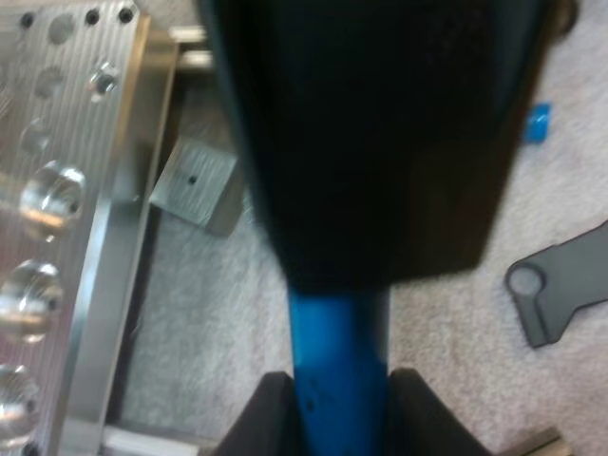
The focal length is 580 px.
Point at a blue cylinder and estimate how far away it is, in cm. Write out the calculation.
Location: (337, 365)
Opposite edges: (294, 371), (387, 371)
Span in pixels = 387 - 294 = 93 px
True span ≈ 1.4 cm
Distance from the camera = focal length * true span / span in pixels = 580 * 1.4 / 93 = 8.7 cm
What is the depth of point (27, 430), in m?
0.281
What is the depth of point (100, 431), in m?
0.302
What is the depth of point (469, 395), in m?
0.273
